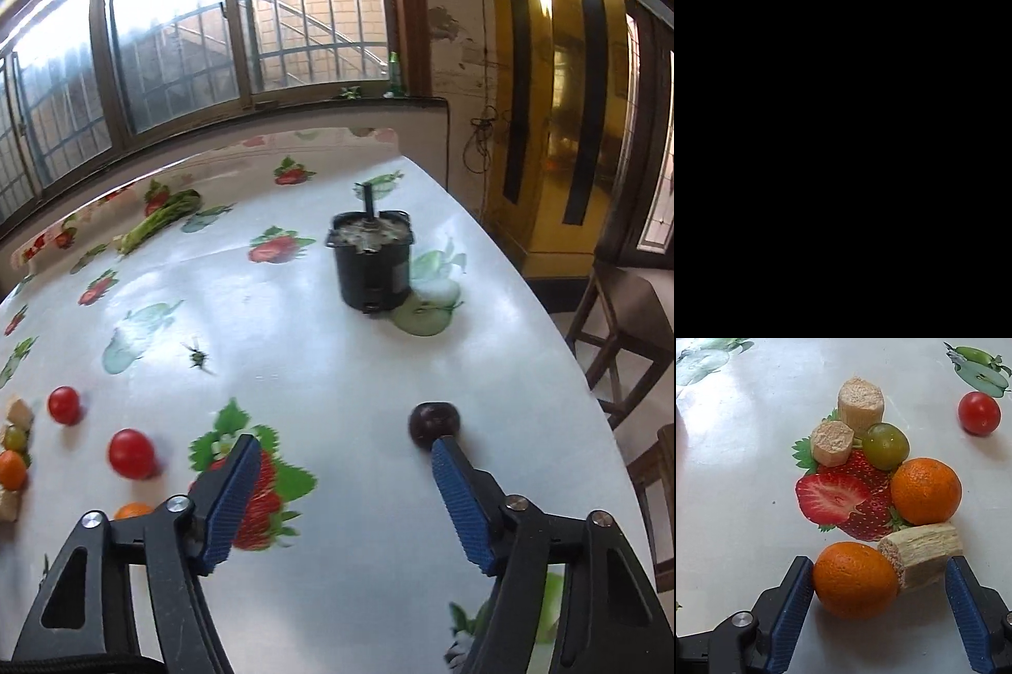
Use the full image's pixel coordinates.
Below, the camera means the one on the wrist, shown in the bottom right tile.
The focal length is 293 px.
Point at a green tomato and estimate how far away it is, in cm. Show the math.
Position in the image: (885, 445)
Edge pixels: (866, 457), (904, 434)
Size in pixels = √((904 - 866)² + (457 - 434)²) = 44 px
Physical size ≈ 2.5 cm
Distance from the camera = focal length × physical size / size in pixels = 293 × 2.5 / 44 = 16.6 cm
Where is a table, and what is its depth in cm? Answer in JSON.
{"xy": [989, 479], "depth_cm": 18.3}
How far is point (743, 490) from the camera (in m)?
0.150
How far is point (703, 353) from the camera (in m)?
0.218
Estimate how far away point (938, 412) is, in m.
0.212
